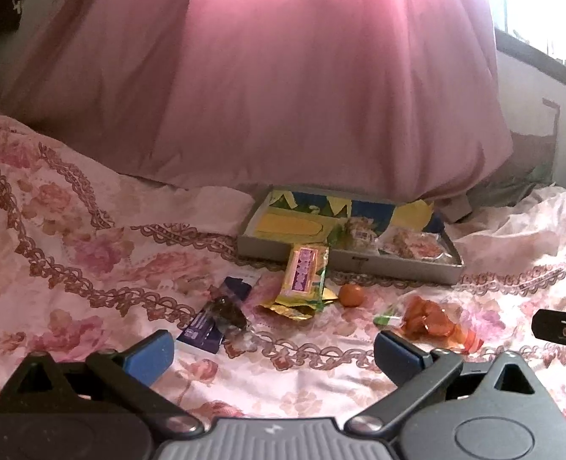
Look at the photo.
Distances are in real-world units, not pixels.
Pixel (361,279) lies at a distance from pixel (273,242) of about 135 millimeters.
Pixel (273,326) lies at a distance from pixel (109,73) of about 785 millimeters.
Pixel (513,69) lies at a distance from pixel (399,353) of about 1001 millimeters.
